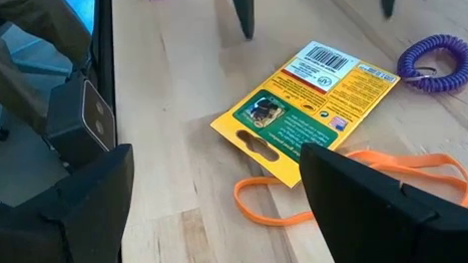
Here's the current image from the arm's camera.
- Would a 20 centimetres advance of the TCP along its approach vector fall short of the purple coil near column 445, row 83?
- no
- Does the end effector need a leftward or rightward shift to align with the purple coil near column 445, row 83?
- Right, I think.
